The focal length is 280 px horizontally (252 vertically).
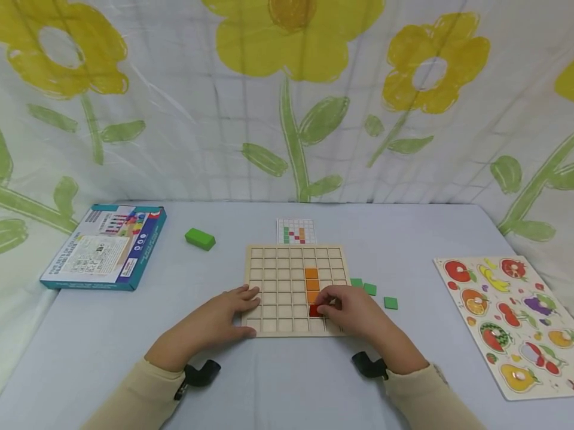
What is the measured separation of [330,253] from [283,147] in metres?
0.283

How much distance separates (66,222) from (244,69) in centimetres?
49.4

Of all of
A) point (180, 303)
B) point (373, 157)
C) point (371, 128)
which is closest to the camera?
point (180, 303)

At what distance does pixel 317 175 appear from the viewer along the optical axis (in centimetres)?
67.0

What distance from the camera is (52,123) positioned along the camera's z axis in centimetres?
48.3

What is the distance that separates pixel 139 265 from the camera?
57.1cm

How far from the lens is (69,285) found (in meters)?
0.541

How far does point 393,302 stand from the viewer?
568 millimetres

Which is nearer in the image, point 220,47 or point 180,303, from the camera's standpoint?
point 220,47

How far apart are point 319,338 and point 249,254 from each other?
0.237m

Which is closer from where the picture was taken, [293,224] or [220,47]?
[220,47]

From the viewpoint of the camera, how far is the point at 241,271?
59.4 centimetres

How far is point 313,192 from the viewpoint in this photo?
0.716 m

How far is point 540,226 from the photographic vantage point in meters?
0.637

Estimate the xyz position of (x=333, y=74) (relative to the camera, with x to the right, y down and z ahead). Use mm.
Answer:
(80, -268, 487)

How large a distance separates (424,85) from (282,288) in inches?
19.92

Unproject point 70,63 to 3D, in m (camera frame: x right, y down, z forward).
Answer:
(-0.344, -0.268, 0.448)

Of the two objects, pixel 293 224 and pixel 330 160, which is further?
pixel 293 224

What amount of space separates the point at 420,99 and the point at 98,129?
616 millimetres

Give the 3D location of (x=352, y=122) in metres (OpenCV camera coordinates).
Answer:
(0.129, -0.202, 0.557)

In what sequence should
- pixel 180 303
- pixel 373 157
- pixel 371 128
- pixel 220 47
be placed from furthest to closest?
pixel 373 157 → pixel 371 128 → pixel 180 303 → pixel 220 47

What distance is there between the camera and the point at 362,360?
47.5 cm

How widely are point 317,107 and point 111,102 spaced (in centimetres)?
37.6
